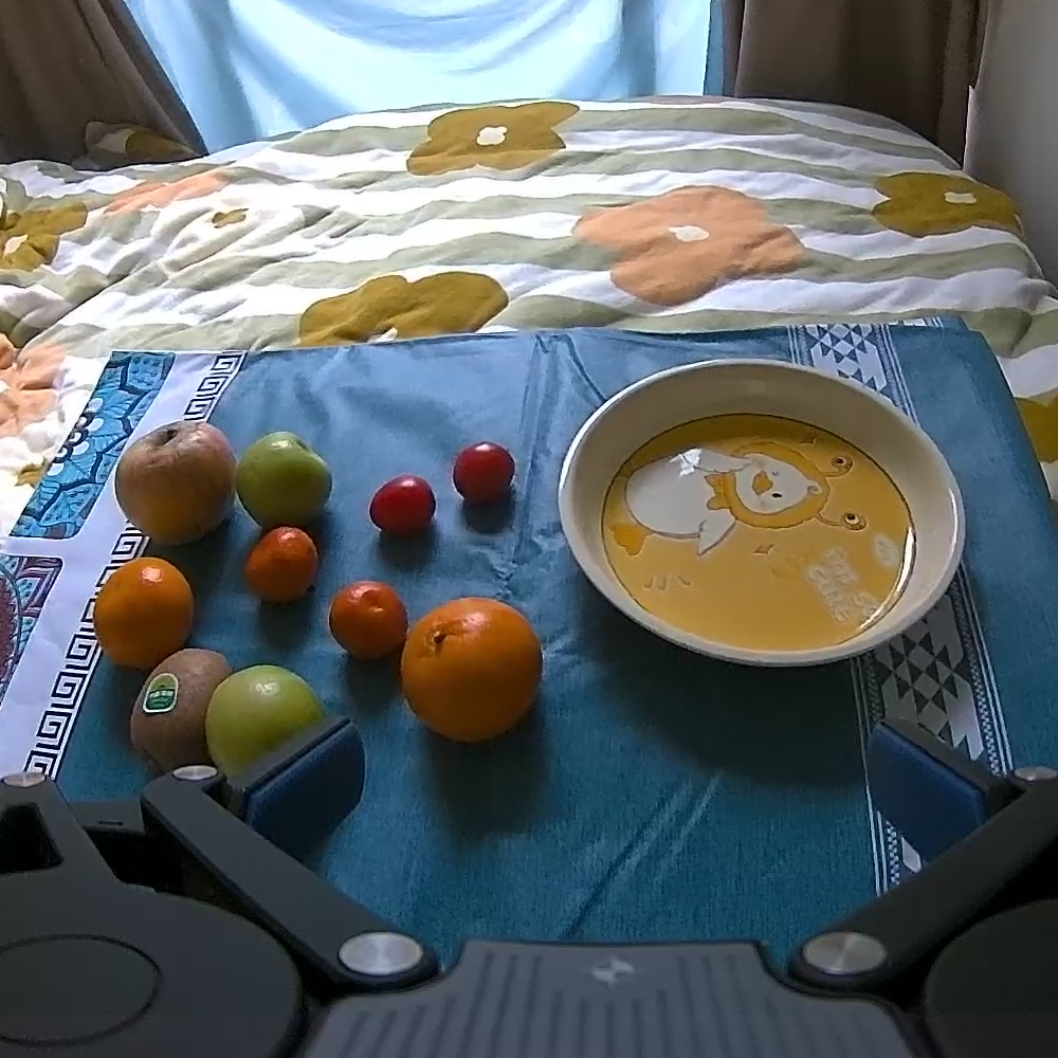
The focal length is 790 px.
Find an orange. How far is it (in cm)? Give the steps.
Position in the image: (472, 654)
Opposite edges: (471, 598), (471, 741)
Span in pixels = 741 - 598 = 143 px
True span ~ 6.0 cm
Depth = focal length * true span / span in pixels = 790 * 6.0 / 143 = 33.1 cm
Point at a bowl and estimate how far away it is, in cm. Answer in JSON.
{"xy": [743, 506], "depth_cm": 41.1}
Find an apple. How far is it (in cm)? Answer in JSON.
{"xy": [172, 481], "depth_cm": 37.8}
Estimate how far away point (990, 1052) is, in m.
0.042
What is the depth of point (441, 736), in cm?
33.7
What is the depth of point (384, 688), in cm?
35.4
